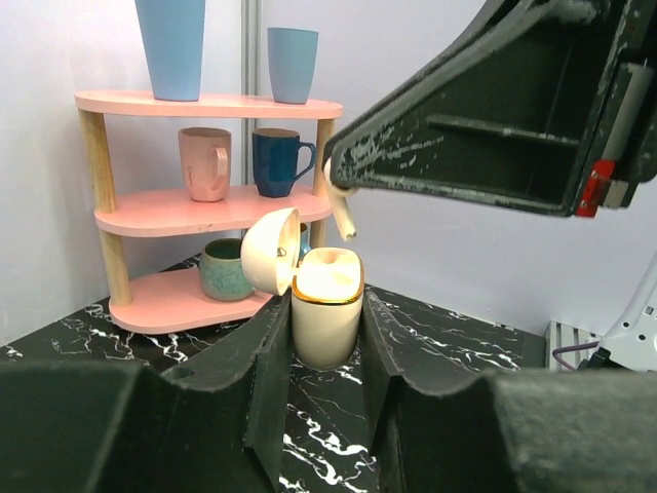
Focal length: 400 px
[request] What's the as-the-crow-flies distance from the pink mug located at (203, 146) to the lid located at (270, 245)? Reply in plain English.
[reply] As the crow flies, the pink mug located at (203, 146) to the lid located at (270, 245) is 0.549 metres.
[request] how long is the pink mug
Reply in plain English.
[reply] Based on the photo, the length of the pink mug is estimated at 0.120 metres.
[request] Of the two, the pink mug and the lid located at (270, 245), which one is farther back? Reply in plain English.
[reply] Ranking the pink mug and the lid located at (270, 245) by depth, the farther comes out as the pink mug.
